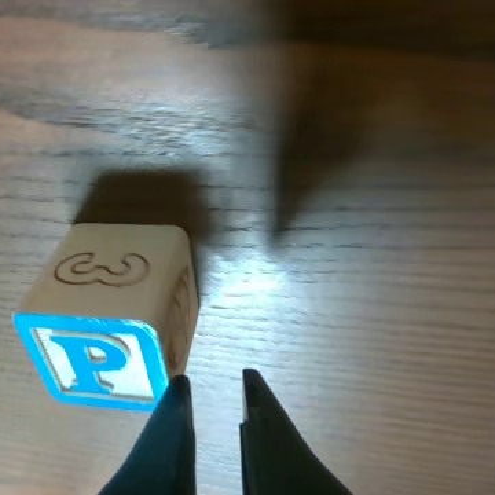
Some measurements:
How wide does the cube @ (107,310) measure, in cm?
4.1 centimeters
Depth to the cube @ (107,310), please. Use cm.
8.7 centimeters
